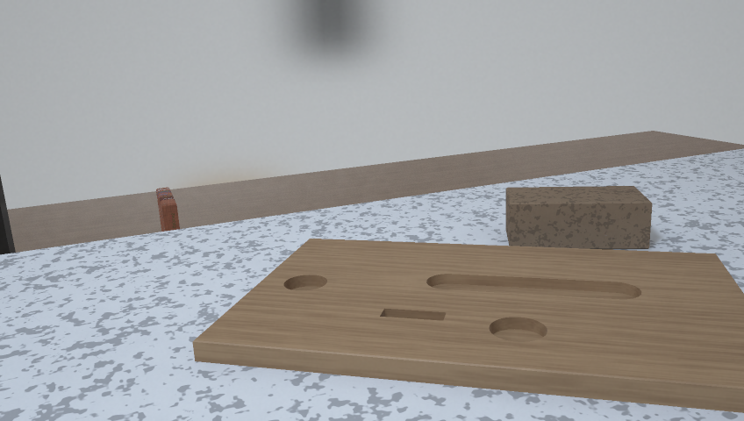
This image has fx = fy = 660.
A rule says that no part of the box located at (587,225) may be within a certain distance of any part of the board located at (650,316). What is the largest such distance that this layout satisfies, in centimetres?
2.0 centimetres
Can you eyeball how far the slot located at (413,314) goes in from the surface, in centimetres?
0.4 centimetres
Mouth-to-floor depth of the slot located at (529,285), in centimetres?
0.5 centimetres
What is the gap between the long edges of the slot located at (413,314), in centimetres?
0.8 centimetres
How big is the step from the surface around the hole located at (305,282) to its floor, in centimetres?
0.6 centimetres
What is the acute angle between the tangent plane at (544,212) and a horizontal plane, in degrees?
90 degrees
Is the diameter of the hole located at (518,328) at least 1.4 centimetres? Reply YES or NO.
YES
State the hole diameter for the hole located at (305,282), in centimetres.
2.1 centimetres
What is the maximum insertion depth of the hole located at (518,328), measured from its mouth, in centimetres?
0.5 centimetres
